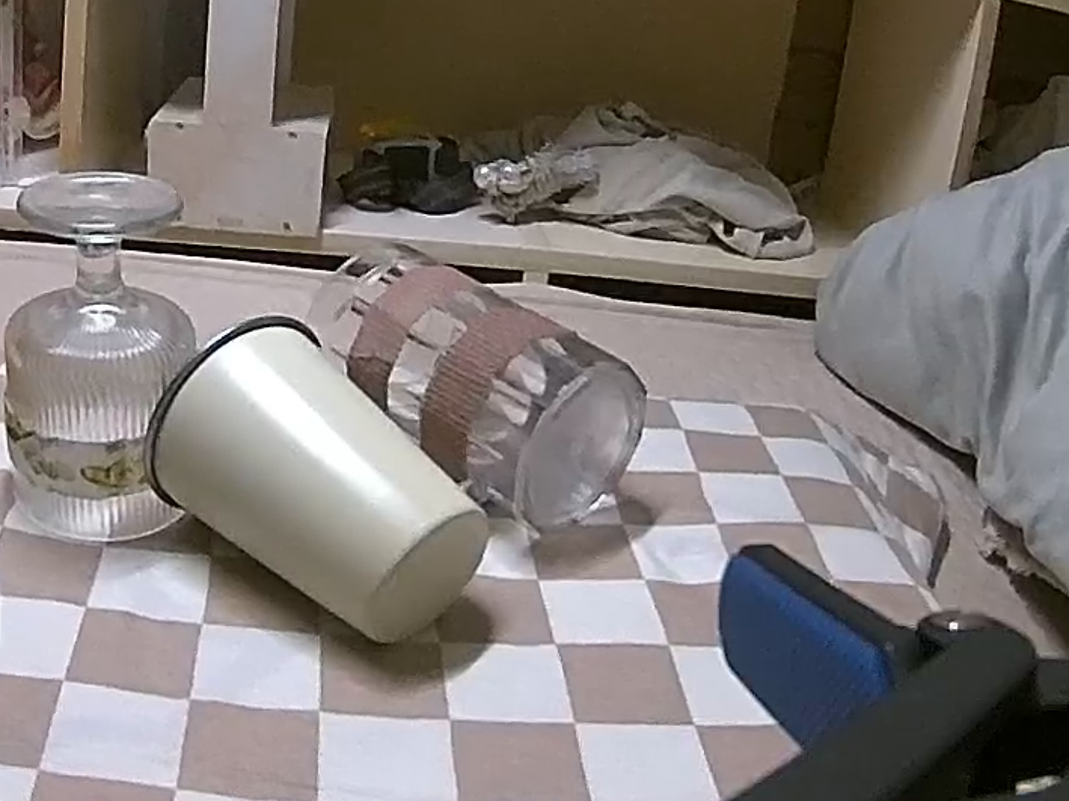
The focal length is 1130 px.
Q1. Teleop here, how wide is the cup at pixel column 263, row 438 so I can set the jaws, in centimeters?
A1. 6.6 centimetres

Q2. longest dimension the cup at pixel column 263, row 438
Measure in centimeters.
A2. 11.9 centimetres

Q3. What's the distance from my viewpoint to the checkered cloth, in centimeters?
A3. 32.3 centimetres

